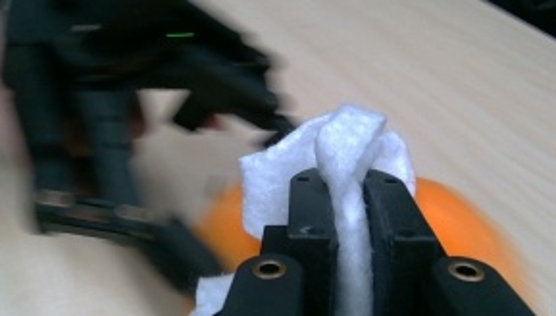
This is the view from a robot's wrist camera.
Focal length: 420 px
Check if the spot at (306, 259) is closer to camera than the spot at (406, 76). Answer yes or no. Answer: yes
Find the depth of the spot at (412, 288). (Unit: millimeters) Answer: 72
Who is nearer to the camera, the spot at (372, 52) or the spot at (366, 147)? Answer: spot at (366, 147)
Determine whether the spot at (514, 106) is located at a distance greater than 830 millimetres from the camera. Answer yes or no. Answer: no
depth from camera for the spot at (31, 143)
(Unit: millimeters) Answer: 131
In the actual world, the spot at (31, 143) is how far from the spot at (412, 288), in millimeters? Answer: 118
